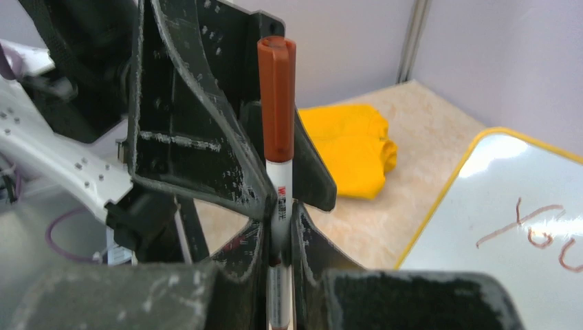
Which has the larger distance to the camera, the spot at pixel [507, 115] or the spot at pixel [152, 36]?
the spot at pixel [507, 115]
At what distance from the camera does the red-brown cap at [277, 96] appear in centimeters?
about 9.6 cm
How much distance separates the camera from the white marker at [280, 189] in centimeters?
about 11.5 cm
How far does the camera sit from the spot at pixel [108, 104] in centimeters?
about 23.5 cm
